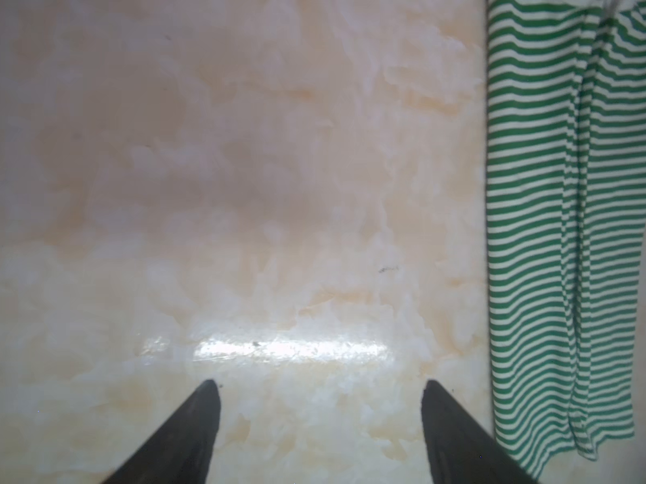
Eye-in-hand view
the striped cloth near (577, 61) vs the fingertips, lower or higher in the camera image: Higher.
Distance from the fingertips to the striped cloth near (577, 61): 308 millimetres.
